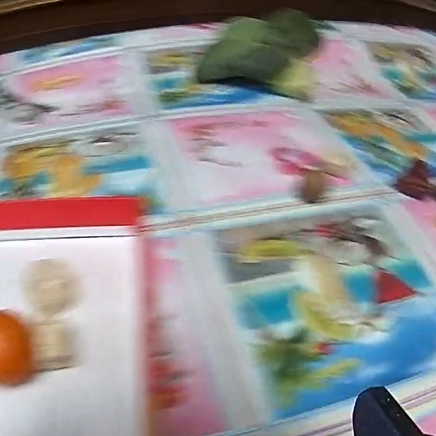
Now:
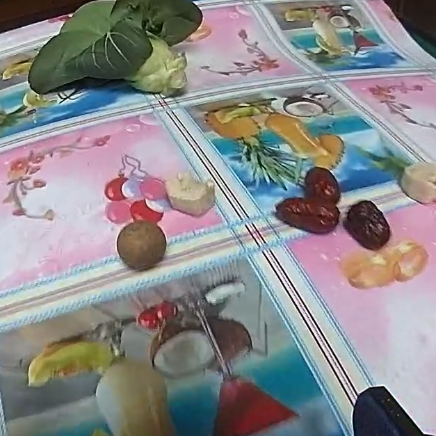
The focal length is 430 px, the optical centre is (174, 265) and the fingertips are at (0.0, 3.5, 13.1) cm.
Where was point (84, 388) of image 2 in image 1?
[286, 266]
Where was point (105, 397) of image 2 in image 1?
[301, 272]
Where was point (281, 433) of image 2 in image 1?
[412, 302]
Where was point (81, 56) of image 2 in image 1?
[240, 60]
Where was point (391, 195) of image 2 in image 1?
out of view
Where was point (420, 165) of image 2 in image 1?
out of view
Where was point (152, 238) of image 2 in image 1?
[315, 186]
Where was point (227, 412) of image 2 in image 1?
[378, 287]
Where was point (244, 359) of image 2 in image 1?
[385, 260]
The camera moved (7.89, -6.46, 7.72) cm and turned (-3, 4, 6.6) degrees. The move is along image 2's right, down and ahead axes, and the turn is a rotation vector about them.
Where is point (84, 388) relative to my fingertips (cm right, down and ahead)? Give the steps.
Match in image 1: (286, 266)
Lens distortion: small
Corrected for the turn = (286, 266) rotated by (3, -4, -6.6) degrees = (253, 233)
Shift in x = 253 − 84 = 169 px
Pixels from centre = 253 − 174 = 79 px
Depth = (focal length × move right − pixels from centre × move ahead) ÷ shift = (430 × 7.89 − 79 × 7.72) ÷ 169 = (3392.7 − 609.88) ÷ 169 = 2782.82 ÷ 169 = 16.5 cm
Right of the camera ≈ -3.6 cm
Down from the camera ≈ 4.9 cm
From the fingertips = (right, down, depth) − fingertips = (-3.6, 4.9, 16.5) − (0.0, 3.5, 13.1) = (-3.6, 1.4, 3.4) cm
Between the fingers? no
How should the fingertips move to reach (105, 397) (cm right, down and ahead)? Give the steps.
Match in image 1: (301, 272)
Lens distortion: small
Corrected for the turn = (301, 272) rotated by (3, -4, -6.6) degrees = (268, 237)
Shift in x = 268 − 105 = 163 px
Pixels from centre = 268 − 174 = 94 px
Depth = (focal length × move right − pixels from centre × move ahead) ÷ shift = (430 × 7.89 − 94 × 7.72) ÷ 163 = (3392.7 − 725.68) ÷ 163 = 2667.02 ÷ 163 = 16.4 cm
Right of the camera ≈ -2.7 cm
Down from the camera ≈ 5.2 cm
From the fingertips = (right, down, depth) − fingertips = (-2.7, 5.2, 16.4) − (0.0, 3.5, 13.1) = (-2.7, 1.7, 3.3) cm
Between the fingers? no
